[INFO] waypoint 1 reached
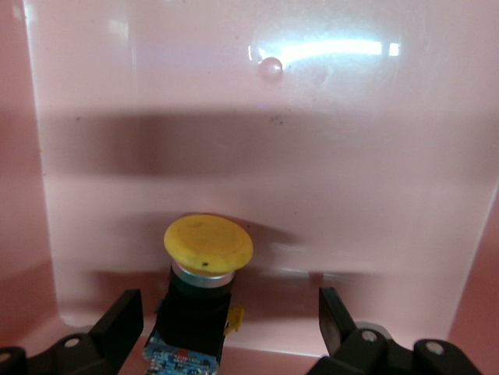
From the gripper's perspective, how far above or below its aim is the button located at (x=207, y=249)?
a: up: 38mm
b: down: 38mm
a
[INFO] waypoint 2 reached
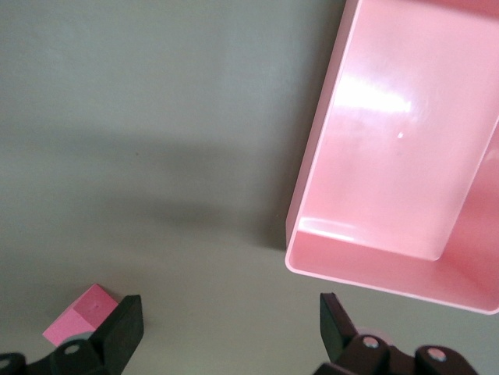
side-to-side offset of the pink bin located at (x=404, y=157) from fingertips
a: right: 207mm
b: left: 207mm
a
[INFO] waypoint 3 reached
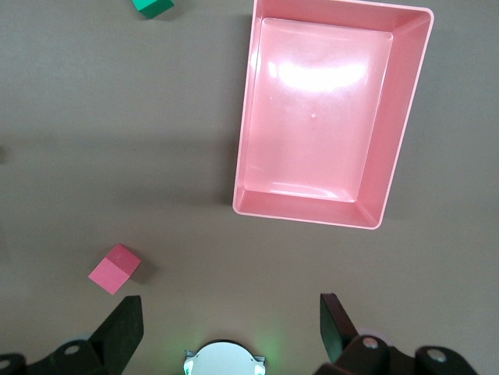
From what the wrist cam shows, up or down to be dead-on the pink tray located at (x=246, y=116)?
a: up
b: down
a
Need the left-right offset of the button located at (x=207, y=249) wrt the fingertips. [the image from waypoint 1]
left: 8mm
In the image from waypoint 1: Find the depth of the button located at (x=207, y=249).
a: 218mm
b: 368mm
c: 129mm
c
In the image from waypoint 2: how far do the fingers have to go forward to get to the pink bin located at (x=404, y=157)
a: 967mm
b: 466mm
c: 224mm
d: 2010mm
c
